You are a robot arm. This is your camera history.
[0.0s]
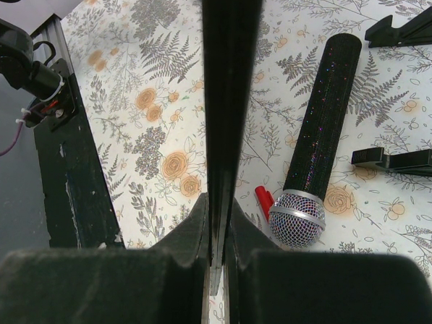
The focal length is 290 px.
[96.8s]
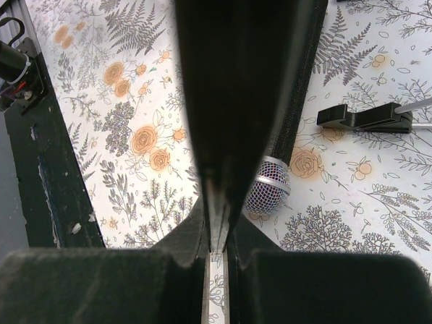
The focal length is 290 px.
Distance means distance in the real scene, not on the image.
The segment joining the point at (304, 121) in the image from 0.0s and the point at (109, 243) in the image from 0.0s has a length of 293 mm.
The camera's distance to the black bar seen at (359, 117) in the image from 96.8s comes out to 234 mm.
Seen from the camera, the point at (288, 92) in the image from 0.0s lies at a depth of 347 mm.
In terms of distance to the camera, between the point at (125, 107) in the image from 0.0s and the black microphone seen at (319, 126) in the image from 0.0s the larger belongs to the point at (125, 107) in the image from 0.0s.
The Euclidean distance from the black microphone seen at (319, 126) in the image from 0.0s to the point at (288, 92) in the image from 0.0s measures 93 mm.
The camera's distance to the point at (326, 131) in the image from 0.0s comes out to 267 mm.
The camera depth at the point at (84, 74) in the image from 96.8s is 477 mm.
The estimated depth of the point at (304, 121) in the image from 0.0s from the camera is 286 mm.
